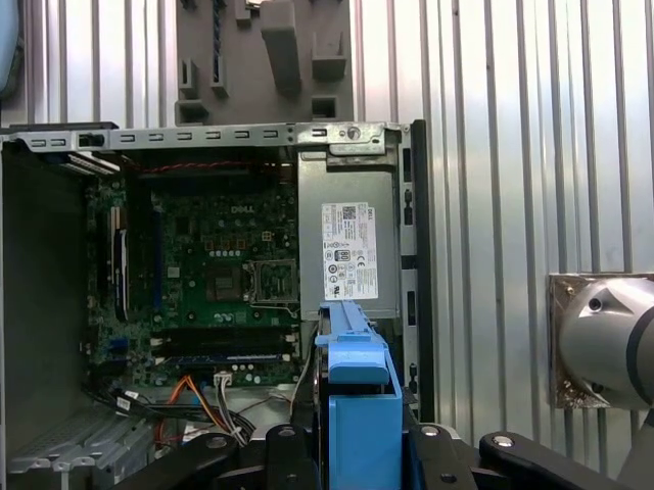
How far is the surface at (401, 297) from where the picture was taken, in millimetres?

About 318 millimetres from the camera.

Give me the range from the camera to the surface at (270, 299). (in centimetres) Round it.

Roughly 46 centimetres.

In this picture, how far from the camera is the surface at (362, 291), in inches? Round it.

Estimated at 13 inches.

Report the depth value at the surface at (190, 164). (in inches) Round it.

Approximately 13 inches.

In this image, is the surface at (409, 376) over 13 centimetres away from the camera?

Yes.

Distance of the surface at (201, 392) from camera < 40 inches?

Yes.

